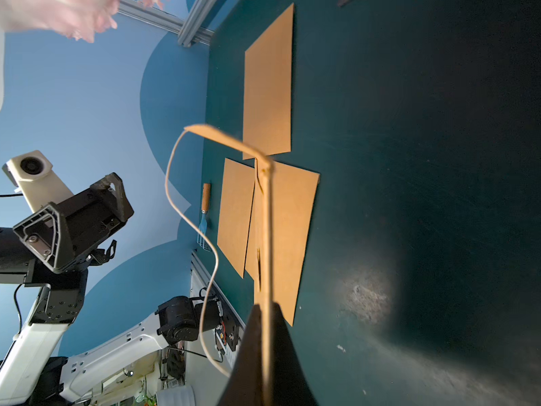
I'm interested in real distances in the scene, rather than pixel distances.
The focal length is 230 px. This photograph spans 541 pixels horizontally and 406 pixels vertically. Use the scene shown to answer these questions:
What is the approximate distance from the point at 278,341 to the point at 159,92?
0.837 meters

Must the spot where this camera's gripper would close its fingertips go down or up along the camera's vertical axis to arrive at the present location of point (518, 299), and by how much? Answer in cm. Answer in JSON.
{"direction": "down", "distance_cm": 1.9}

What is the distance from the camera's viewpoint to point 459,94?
0.643ft

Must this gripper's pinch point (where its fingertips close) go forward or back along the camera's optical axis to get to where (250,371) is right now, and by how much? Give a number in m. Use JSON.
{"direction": "back", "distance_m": 0.029}

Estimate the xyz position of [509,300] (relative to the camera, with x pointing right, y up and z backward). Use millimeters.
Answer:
(174, -66, -178)

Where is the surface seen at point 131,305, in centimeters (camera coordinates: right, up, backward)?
(-49.3, -33.4, -80.3)

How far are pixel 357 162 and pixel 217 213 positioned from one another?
0.469m

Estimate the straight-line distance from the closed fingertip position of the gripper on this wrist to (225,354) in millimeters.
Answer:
604

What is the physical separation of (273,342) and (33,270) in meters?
0.401

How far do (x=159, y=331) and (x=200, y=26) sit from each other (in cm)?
76.9

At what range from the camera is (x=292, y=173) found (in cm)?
37.6

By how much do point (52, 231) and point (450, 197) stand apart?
1.346ft

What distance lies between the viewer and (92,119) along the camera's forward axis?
0.644m

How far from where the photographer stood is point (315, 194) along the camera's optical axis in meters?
0.336

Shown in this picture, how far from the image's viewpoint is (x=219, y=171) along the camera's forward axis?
65.1cm

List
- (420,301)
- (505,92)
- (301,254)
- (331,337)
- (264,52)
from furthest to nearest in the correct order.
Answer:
(264,52)
(301,254)
(331,337)
(420,301)
(505,92)

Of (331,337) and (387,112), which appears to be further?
(331,337)

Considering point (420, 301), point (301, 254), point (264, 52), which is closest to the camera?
point (420, 301)

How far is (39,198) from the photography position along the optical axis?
26.9cm

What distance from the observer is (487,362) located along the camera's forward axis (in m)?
0.189

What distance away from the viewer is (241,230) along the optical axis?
0.525 m

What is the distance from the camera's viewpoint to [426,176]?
0.219 metres

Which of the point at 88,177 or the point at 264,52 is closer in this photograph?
the point at 264,52

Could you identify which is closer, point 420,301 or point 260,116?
point 420,301

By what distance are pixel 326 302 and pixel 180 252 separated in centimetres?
68.1

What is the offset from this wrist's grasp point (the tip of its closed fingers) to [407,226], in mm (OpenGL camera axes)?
(139, 24, -135)

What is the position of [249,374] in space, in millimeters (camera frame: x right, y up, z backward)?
(-6, -46, -68)
